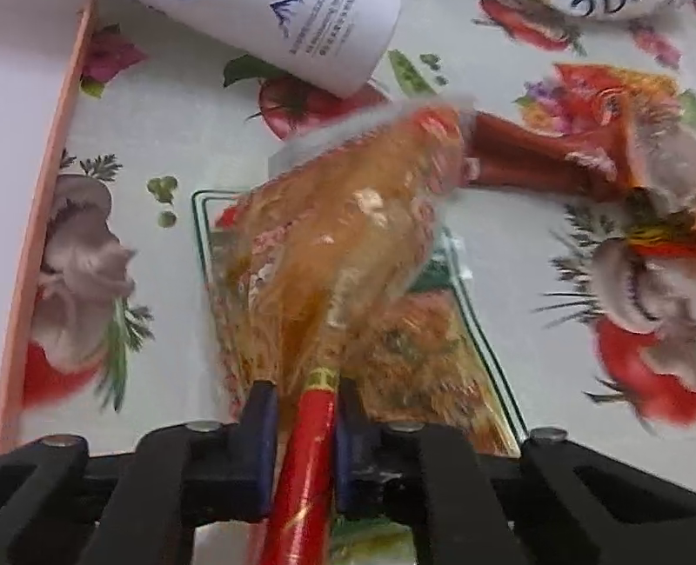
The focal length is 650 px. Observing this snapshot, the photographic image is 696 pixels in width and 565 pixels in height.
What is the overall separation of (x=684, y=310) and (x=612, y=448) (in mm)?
97

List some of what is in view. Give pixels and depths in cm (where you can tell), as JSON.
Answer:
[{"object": "flowered cloth", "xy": [517, 278], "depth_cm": 27.4}, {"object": "flat orange snack packet", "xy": [351, 238]}, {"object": "dark red stick packet", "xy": [533, 151], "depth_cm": 29.3}]

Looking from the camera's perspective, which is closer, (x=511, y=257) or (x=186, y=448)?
(x=186, y=448)

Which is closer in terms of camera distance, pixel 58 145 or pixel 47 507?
pixel 47 507

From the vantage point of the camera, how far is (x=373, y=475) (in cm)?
10.3

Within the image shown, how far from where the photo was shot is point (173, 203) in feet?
0.82

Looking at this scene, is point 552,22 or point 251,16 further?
point 552,22

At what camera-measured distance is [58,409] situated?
19.1cm

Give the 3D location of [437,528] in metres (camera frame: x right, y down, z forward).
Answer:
(0.011, 0.030, 0.074)

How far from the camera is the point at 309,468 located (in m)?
0.12

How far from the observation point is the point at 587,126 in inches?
13.20

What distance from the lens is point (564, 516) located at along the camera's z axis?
0.255 ft

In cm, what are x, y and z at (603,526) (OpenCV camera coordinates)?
(3.2, 3.0, 7.2)

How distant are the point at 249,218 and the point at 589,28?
35.9 cm

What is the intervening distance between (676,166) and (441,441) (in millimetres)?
261

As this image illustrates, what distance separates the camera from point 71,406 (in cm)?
19.3

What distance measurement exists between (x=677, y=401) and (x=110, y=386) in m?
0.23

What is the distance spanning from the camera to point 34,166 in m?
0.24
